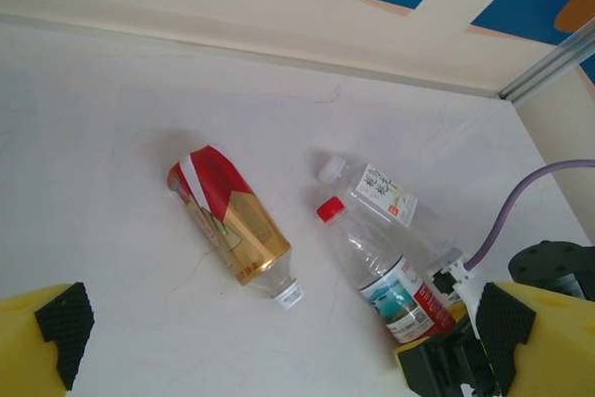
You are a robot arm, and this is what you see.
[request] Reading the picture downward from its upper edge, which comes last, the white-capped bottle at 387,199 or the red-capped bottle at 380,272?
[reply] the red-capped bottle
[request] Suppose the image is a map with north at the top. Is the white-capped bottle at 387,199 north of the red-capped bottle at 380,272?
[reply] yes
